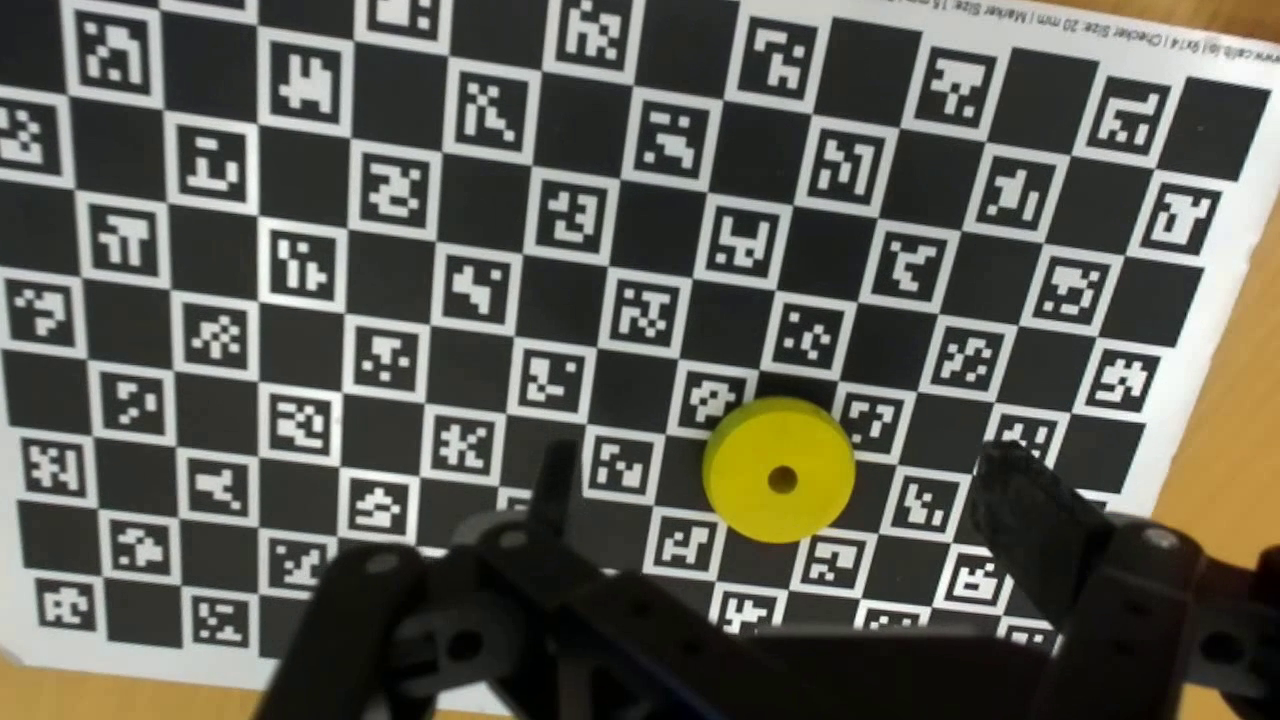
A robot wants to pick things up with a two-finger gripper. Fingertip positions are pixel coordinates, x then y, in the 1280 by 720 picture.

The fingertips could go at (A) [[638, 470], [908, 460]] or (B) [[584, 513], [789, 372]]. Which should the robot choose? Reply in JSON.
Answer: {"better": "A", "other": "slips"}

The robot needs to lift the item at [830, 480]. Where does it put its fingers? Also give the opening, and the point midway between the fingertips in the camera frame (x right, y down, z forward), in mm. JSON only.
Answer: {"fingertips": [[667, 508], [886, 415]], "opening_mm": 59, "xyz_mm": [33, 24, 183]}

